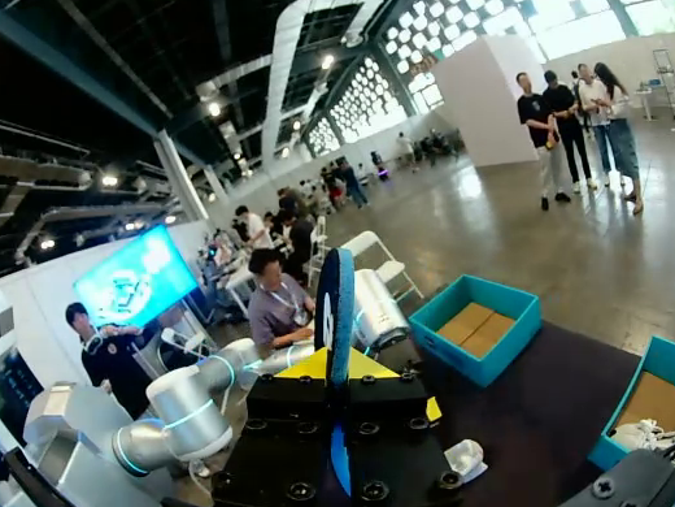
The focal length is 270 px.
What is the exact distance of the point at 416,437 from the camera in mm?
65

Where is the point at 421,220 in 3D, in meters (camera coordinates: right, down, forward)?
(1.442, -0.567, 4.539)

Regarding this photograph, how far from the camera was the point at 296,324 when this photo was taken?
1923 millimetres

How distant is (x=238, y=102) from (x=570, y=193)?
7339 millimetres

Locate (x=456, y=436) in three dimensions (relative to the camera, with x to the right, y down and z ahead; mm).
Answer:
(321, 498, 571)

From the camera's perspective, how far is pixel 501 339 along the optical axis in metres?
0.632

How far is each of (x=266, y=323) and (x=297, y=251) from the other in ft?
7.206

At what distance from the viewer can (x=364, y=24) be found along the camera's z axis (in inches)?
194.10

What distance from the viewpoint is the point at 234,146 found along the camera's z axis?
715.5 centimetres

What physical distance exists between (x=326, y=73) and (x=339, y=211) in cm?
406.8

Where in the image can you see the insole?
(334,306)

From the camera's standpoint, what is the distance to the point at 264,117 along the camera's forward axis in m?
7.087

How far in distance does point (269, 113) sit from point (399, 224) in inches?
190.70

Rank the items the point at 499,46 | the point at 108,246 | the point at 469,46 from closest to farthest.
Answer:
the point at 108,246
the point at 499,46
the point at 469,46

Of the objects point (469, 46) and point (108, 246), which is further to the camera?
point (469, 46)

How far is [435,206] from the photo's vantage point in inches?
188.49

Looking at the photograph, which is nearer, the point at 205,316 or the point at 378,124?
the point at 205,316

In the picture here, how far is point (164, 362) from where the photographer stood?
2855 mm
